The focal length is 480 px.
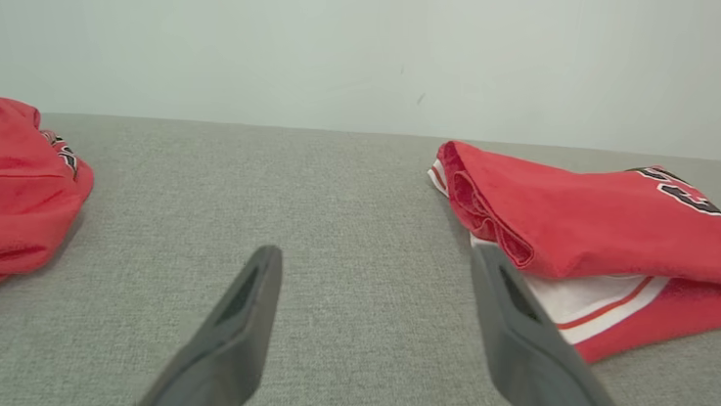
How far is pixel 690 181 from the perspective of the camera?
0.47 metres

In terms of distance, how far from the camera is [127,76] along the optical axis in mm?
584

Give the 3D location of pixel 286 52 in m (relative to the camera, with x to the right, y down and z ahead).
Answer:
(-0.091, -0.185, 0.598)

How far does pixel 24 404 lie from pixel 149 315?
0.185ft

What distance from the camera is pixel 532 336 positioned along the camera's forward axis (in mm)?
77

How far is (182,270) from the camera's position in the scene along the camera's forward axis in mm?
246

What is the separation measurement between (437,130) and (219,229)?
454 millimetres

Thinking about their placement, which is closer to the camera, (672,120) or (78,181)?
(78,181)

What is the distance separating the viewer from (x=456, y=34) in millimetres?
619

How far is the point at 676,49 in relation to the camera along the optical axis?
26.44 inches

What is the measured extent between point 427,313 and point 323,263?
62 millimetres

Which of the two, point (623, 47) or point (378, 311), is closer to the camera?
point (378, 311)

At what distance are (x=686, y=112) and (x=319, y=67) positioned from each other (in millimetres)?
559

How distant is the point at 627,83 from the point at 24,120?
28.20 inches

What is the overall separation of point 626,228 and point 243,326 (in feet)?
0.83

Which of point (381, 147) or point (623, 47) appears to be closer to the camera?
point (381, 147)

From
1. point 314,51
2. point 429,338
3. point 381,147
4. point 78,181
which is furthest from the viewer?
point 314,51

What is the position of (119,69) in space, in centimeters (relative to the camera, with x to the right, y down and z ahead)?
(-28.7, -15.9, 57.9)

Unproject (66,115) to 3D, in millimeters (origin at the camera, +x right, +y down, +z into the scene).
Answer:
(-265, -78, 435)

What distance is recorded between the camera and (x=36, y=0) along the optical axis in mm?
535

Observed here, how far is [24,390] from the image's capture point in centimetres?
18.4

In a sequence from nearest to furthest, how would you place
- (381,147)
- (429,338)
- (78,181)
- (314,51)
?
(429,338) < (78,181) < (381,147) < (314,51)

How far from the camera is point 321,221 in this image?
0.970 ft
